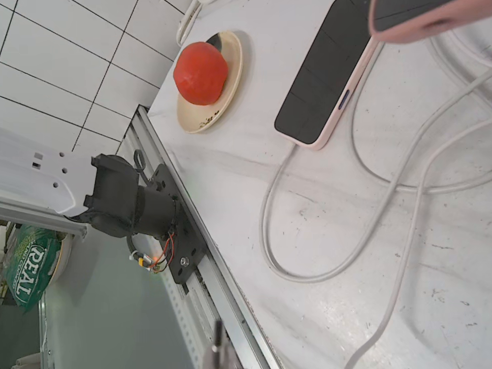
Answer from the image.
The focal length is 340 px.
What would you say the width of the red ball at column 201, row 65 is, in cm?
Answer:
7.4 cm
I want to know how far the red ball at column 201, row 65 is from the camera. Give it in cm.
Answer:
47.3 cm
